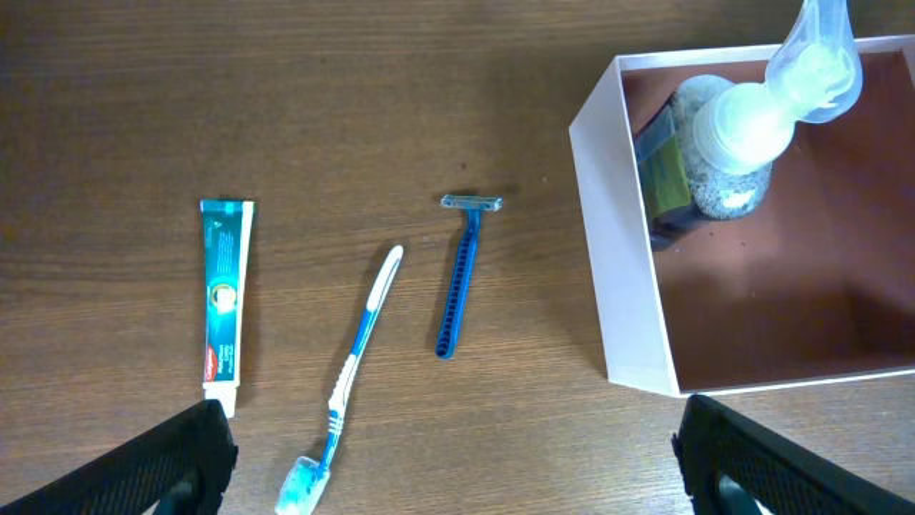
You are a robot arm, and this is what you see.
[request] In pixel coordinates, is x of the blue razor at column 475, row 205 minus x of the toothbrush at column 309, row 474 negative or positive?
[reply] positive
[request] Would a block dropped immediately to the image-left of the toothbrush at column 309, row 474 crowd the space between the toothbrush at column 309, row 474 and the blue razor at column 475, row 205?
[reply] no
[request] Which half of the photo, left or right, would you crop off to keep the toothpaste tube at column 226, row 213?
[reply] right
